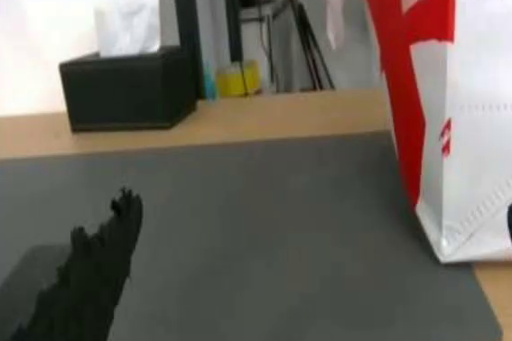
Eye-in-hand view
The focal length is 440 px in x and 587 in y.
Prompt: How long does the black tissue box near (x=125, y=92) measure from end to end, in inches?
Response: About 9.1 inches.

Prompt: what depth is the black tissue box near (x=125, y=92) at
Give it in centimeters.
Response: About 76.1 centimeters.

